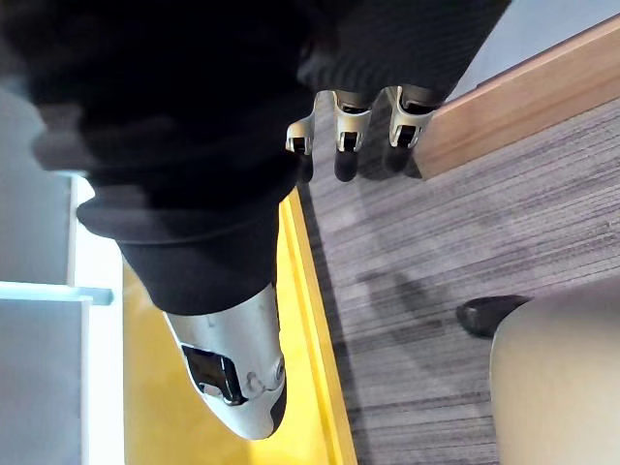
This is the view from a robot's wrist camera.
| depth at the spot at pixel (520, 153) (centimetres) | 54.2 |
| closest between the spot at pixel (541, 82) and the spot at pixel (438, 237) | spot at pixel (541, 82) |
| real distance the spot at pixel (438, 237) to the spot at pixel (520, 153) (centimetres) | 20.6 |
| viewer distance to the spot at pixel (531, 229) (centimetres) | 51.3 |
| the spot at pixel (306, 238) observed depth (centimetres) | 54.8 |
| measured distance the spot at pixel (531, 229) to the spot at pixel (306, 238) (centimetres) | 38.9 |
| the spot at pixel (327, 358) distance to camera (centimetres) | 46.1 |
